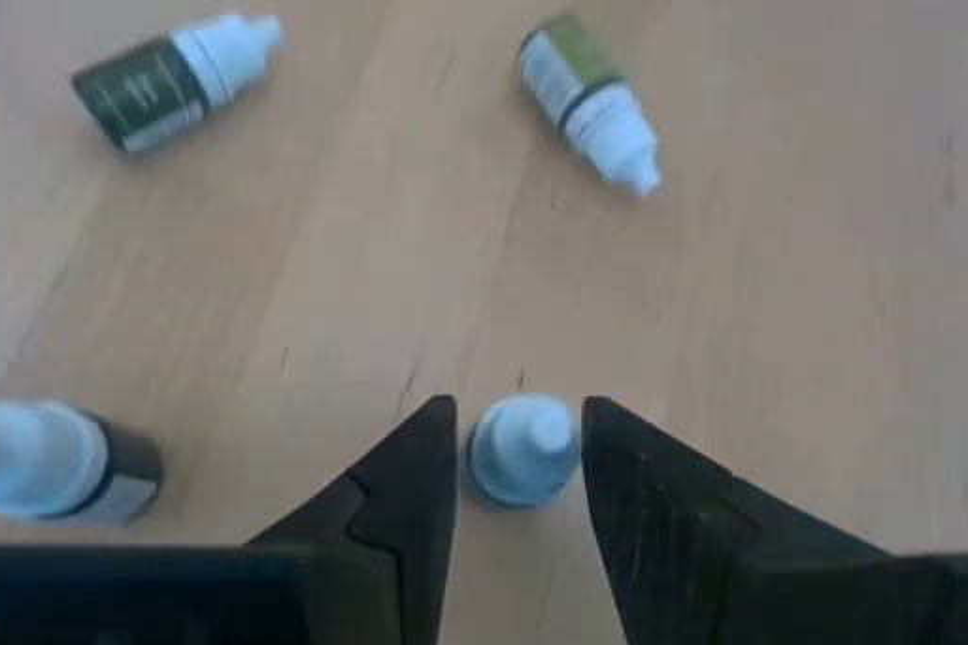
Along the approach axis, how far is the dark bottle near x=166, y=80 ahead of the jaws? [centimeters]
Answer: 5.1 cm
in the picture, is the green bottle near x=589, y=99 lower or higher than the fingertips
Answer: higher
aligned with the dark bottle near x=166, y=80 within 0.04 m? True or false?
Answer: false
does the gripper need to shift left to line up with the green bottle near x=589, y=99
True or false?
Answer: false
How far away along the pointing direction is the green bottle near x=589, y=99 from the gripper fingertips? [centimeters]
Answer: 5.8 cm
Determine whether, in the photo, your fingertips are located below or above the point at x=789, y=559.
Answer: above
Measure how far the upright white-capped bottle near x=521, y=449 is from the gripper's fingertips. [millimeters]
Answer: 3 mm
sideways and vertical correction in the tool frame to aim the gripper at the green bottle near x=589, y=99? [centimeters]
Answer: 2.0 cm to the right, then 5.8 cm up
